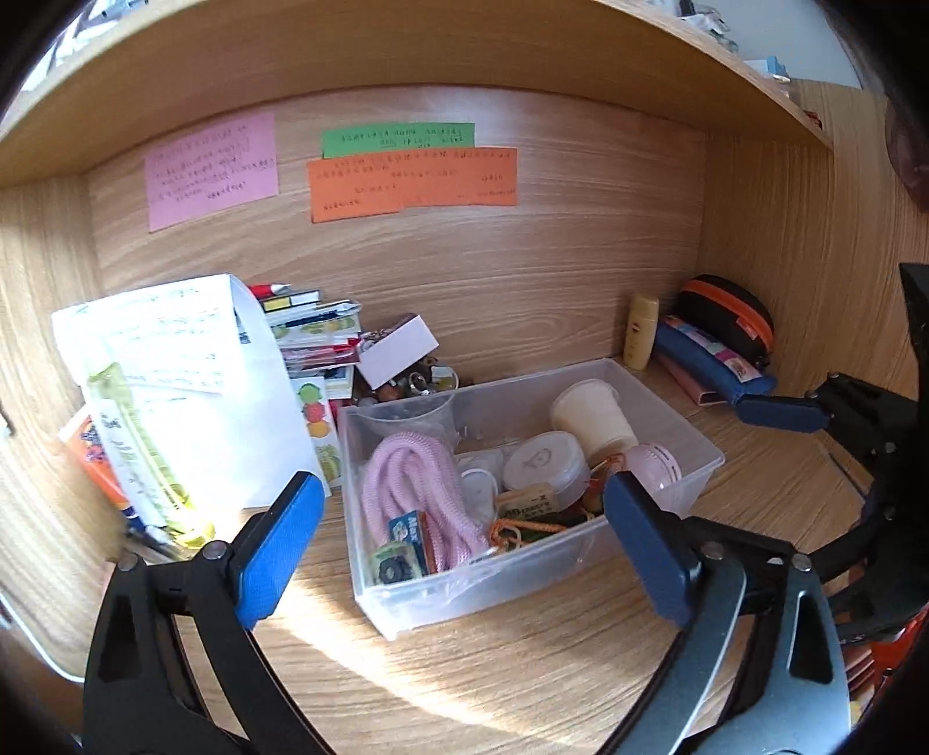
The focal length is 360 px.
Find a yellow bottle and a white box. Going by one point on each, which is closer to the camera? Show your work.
Yellow bottle: at (642, 331), depth: about 42.2 cm
White box: at (398, 352), depth: about 30.7 cm
Depths: 30.7 < 42.2
Closer: white box
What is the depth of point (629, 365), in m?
0.460
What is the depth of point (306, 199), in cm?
28.0
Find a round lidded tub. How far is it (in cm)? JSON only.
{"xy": [543, 465], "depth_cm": 25.2}
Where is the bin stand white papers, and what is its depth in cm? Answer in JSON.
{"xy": [192, 378], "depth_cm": 16.9}
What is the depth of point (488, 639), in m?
0.183
